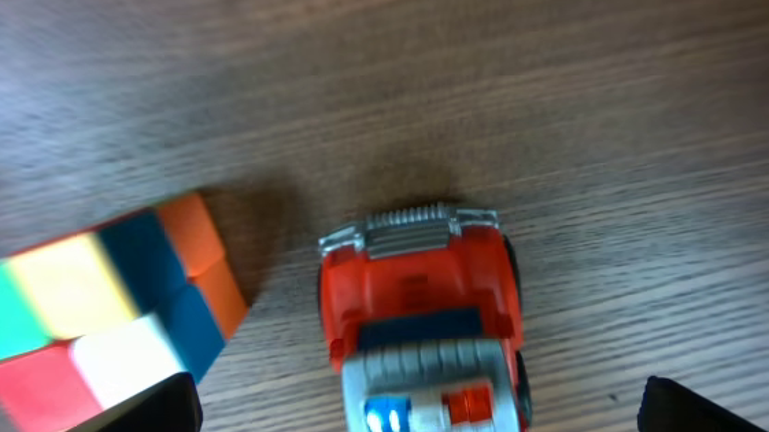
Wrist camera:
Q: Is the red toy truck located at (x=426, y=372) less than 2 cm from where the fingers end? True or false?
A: True.
